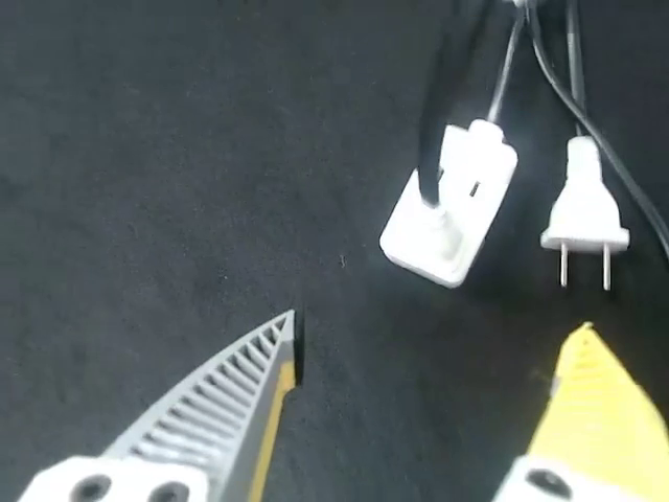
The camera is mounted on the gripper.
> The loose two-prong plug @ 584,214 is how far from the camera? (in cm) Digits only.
15.0
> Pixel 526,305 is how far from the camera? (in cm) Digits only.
15.9
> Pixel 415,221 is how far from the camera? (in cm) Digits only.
16.1
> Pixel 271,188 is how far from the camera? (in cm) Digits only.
17.9
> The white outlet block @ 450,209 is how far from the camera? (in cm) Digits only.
15.6
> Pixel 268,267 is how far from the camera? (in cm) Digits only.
17.6
